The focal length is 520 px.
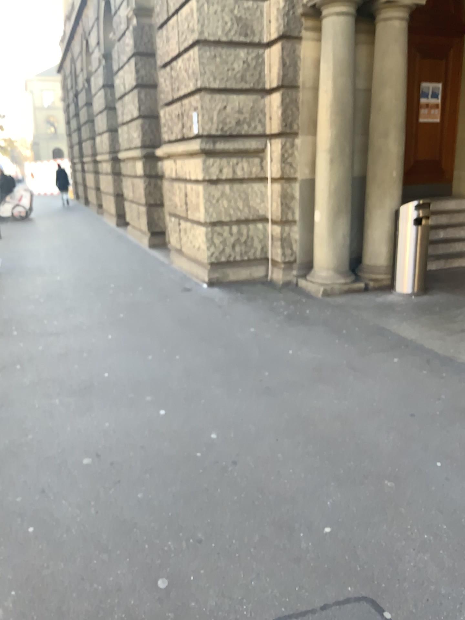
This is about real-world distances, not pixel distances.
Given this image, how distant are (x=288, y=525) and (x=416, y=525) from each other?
21.8 inches

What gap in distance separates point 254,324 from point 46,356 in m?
1.86

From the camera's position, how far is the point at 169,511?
2.35 metres

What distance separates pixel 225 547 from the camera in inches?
83.7

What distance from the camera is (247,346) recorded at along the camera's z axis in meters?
4.37

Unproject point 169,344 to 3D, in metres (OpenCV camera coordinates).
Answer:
(-0.53, 0.35, 4.44)

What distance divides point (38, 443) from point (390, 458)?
1930mm

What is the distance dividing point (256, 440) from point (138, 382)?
1.15m

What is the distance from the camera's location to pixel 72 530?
2232 millimetres

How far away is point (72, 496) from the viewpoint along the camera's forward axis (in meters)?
2.46

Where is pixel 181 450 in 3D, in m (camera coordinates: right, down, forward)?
(-0.27, 0.81, 2.85)

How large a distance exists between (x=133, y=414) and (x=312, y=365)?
56.5 inches

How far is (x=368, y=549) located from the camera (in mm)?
2113

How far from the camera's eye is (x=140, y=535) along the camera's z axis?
2.20m

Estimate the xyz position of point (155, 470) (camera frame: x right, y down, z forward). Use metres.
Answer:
(-0.39, 0.85, 2.67)

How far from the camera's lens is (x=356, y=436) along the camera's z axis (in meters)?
2.96

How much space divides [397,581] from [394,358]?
7.39 feet

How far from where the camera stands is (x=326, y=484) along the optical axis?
2.53 metres
